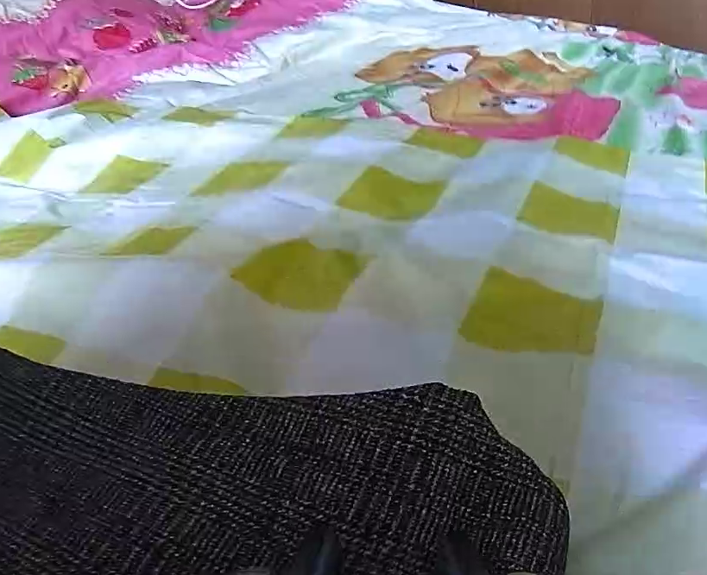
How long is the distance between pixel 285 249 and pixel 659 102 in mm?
433

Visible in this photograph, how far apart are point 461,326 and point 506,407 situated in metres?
0.05

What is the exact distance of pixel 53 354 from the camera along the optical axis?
26.4 centimetres

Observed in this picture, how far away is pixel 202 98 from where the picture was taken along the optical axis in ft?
2.04

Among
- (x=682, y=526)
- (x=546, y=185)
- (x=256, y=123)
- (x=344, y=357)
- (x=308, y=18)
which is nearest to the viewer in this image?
(x=682, y=526)

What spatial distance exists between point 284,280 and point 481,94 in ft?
1.25

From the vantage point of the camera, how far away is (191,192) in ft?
1.39

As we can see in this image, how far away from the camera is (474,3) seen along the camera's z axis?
2.06m

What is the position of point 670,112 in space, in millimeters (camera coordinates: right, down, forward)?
(283, -170, 528)

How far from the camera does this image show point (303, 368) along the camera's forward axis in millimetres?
240

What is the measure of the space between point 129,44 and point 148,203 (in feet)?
1.72

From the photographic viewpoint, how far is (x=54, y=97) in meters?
0.69

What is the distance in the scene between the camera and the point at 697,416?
0.21 m

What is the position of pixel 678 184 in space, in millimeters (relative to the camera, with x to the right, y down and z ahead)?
(213, -76, 389)

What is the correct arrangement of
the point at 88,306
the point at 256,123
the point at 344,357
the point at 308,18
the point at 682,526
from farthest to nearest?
the point at 308,18, the point at 256,123, the point at 88,306, the point at 344,357, the point at 682,526

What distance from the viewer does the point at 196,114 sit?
1.819 ft

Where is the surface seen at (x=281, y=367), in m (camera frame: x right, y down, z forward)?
(-0.027, 0.030, 0.240)

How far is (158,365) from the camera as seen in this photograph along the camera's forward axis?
0.25 metres

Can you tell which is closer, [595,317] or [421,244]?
[595,317]

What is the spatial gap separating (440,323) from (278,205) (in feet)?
0.51

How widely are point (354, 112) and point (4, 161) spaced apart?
30.2 cm

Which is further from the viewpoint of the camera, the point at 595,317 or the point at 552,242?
the point at 552,242

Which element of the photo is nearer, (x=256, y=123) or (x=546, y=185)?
(x=546, y=185)
